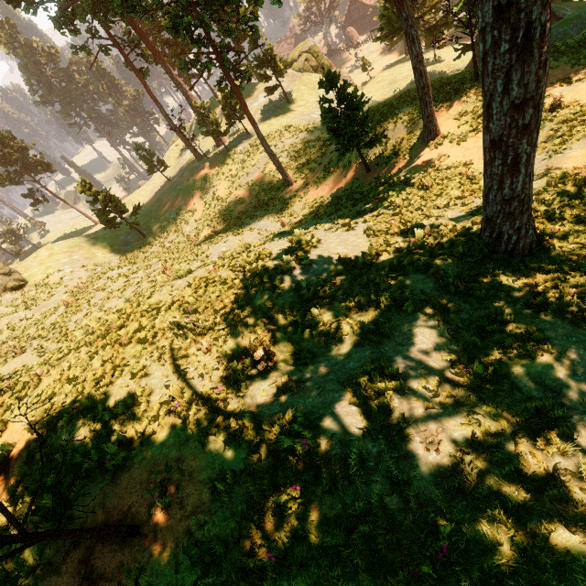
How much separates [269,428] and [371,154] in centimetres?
1930

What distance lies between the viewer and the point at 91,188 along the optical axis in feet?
103

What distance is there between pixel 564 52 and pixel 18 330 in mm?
39229

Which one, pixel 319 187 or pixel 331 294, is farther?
pixel 319 187

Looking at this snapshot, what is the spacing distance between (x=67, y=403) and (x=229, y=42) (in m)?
26.9

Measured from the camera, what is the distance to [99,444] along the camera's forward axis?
6.21 m

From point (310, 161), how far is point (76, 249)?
29.8 meters

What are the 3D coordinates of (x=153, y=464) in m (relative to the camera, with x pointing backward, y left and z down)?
(-5.58, 2.66, 3.27)

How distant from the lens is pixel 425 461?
4660 mm

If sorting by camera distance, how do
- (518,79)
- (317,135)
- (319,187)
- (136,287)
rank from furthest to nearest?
(317,135), (319,187), (136,287), (518,79)

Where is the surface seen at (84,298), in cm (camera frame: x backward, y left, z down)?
(-2108, 1499, 43)

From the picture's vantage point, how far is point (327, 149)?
91.0 feet

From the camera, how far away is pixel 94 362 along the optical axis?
8.37m

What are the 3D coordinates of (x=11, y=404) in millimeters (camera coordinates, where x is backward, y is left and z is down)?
(-8469, 8138, 3215)

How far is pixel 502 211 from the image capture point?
7004 mm

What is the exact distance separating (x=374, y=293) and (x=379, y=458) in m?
3.93

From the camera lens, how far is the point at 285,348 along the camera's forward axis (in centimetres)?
712

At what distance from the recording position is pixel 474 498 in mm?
4234

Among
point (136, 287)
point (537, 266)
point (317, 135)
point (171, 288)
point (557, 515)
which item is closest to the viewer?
point (557, 515)

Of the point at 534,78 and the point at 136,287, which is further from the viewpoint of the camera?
the point at 136,287

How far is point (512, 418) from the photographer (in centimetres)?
486

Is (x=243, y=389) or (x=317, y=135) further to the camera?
(x=317, y=135)

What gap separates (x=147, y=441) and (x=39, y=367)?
6.81 m
